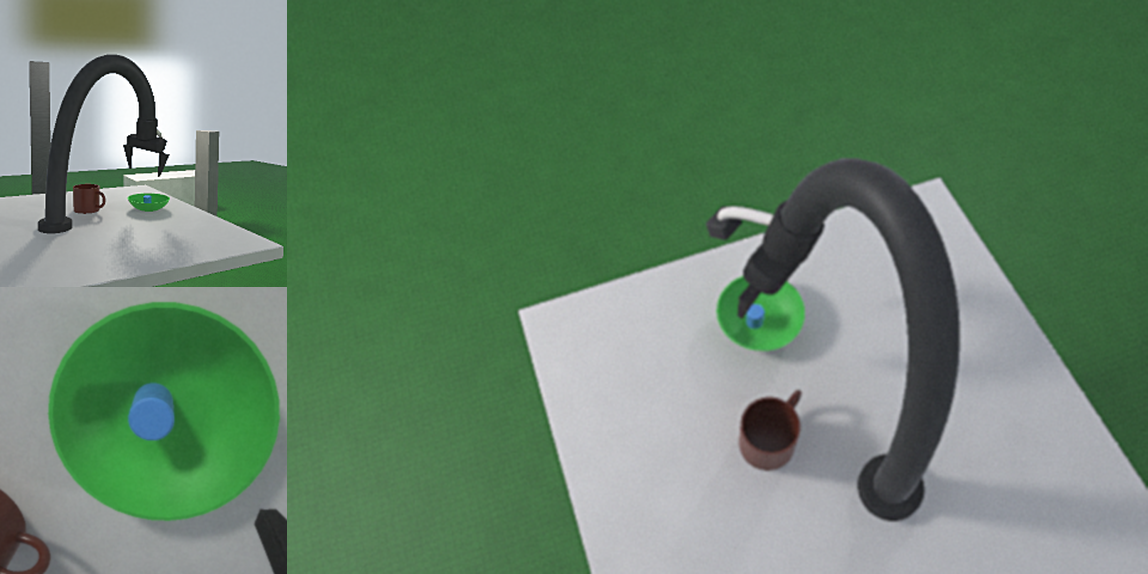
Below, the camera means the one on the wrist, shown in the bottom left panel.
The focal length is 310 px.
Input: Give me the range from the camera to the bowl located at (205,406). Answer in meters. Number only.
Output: 0.200
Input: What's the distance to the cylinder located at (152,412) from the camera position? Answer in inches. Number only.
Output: 6.6
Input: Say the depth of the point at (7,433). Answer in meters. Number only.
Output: 0.224
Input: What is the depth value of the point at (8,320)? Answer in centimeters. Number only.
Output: 19.0
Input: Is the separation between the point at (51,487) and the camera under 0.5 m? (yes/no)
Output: Yes
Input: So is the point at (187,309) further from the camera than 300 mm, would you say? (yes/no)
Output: No
